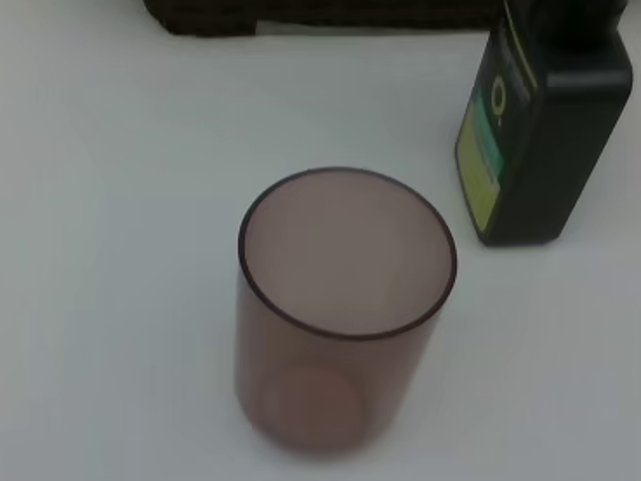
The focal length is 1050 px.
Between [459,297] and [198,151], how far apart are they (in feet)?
0.468

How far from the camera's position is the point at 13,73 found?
1.727 feet

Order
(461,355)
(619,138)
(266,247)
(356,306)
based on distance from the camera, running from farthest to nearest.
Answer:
(619,138) → (461,355) → (356,306) → (266,247)

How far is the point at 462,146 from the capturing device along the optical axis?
19.21 inches

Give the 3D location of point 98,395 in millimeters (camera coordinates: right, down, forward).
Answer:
(-87, 61, 409)

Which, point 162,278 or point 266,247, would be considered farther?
point 162,278

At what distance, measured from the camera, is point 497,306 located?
1.512ft

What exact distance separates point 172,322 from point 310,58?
0.613ft

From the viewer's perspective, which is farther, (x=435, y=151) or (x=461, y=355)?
(x=435, y=151)

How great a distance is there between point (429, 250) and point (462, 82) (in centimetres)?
22.7

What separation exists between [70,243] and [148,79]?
11.6 centimetres

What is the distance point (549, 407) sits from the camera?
1.408 ft

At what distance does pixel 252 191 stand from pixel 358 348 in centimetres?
18.8

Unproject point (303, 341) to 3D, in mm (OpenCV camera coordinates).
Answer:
(-5, 31, 319)

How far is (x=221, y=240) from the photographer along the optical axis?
46.9 cm

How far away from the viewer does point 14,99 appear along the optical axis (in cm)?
51.4

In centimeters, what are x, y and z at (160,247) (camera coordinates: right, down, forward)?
(-7.1, 0.3, 46.2)

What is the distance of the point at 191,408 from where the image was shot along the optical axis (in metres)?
0.409

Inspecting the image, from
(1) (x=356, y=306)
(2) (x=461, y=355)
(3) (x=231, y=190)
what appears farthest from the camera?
(3) (x=231, y=190)

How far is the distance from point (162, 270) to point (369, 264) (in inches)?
4.49

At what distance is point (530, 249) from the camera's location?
0.485 metres

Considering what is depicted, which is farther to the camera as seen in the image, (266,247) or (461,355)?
(461,355)

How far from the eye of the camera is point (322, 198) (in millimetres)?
360
